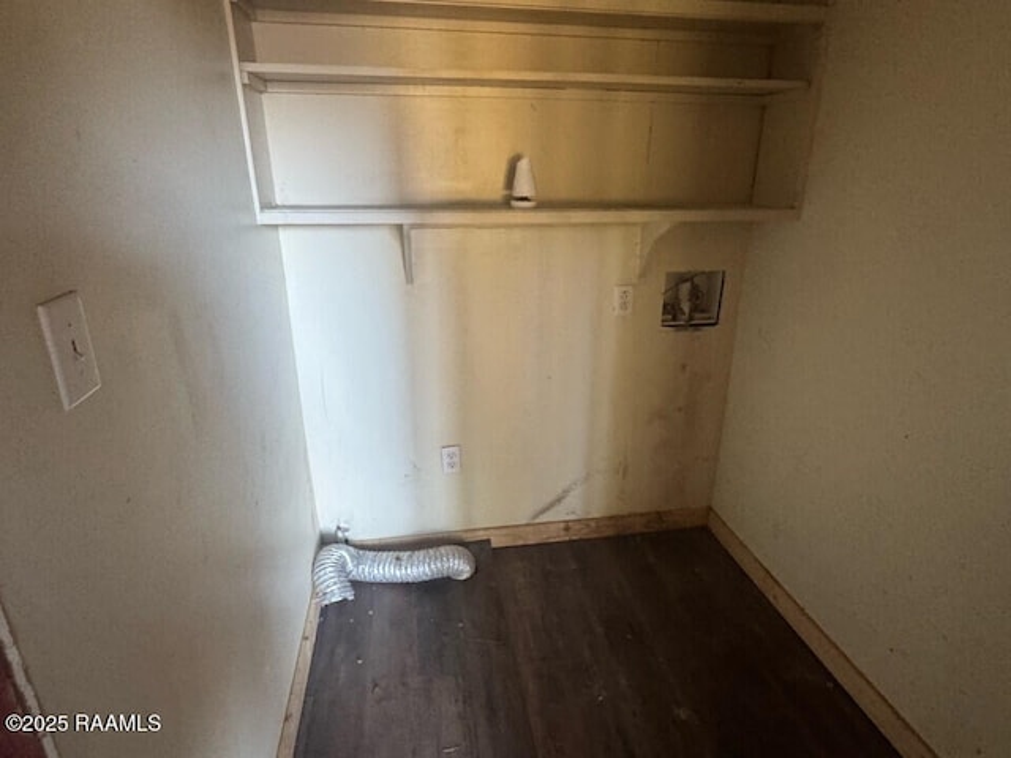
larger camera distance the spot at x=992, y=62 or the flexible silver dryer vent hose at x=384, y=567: The flexible silver dryer vent hose at x=384, y=567.
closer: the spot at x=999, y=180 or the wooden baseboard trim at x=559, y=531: The spot at x=999, y=180.
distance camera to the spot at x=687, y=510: 2.34 metres.
